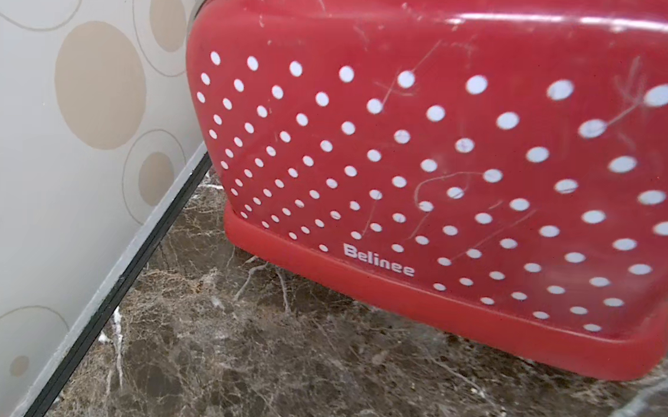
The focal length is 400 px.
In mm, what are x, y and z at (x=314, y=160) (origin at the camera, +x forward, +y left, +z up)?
(213, 12, 23)

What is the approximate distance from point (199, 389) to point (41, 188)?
0.207m

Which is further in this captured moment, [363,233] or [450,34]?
[363,233]

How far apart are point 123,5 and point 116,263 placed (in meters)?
0.237

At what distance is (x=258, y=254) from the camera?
0.302 m

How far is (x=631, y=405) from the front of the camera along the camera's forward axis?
242mm

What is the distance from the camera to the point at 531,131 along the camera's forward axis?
162mm

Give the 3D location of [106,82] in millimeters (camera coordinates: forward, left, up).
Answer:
(343, 212, 112)

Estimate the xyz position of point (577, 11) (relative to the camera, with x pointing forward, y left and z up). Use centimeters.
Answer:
(14.2, -6.9, 5.4)

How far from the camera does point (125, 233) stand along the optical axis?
388 millimetres

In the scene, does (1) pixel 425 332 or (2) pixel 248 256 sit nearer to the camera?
(1) pixel 425 332

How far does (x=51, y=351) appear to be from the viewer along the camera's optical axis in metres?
0.320

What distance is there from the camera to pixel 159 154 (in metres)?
0.420

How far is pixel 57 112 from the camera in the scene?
0.978ft

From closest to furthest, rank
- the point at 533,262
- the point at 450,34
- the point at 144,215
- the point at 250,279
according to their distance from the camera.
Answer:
the point at 450,34
the point at 533,262
the point at 250,279
the point at 144,215

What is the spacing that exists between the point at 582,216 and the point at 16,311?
384mm

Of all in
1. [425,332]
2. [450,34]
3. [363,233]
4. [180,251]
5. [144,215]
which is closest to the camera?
[450,34]

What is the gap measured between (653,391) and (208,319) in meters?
0.266

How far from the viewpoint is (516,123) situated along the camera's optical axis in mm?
163

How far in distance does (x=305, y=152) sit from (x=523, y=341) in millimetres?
152

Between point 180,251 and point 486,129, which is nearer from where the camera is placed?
point 486,129

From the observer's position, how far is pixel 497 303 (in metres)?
0.233

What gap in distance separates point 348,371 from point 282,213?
4.16 inches
